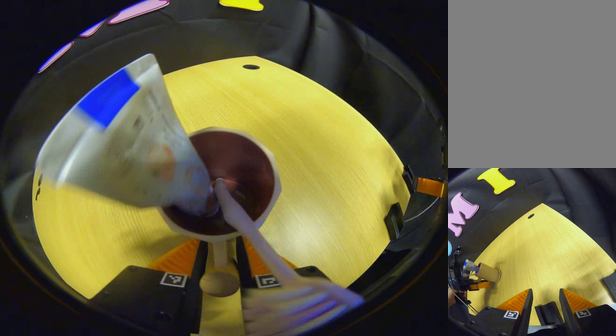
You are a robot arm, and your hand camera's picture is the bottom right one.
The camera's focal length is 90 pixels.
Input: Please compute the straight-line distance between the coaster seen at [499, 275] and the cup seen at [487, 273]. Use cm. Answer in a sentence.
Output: A string stretched from the coaster seen at [499, 275] to the cup seen at [487, 273] would measure 6.1 cm.
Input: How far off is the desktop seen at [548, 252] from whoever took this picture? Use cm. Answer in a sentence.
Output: The range from the camera to the desktop seen at [548, 252] is 28.2 cm.
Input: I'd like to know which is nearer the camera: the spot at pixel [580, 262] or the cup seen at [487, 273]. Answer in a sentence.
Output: Of the spot at pixel [580, 262] and the cup seen at [487, 273], the lower depth value goes to the spot at pixel [580, 262].
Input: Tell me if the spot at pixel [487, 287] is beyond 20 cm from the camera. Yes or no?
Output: Yes
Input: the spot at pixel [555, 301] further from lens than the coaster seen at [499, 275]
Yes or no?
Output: No
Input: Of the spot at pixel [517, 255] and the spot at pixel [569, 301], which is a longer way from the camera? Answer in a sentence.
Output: Of the two, the spot at pixel [517, 255] and the spot at pixel [569, 301], the farther is the spot at pixel [517, 255].
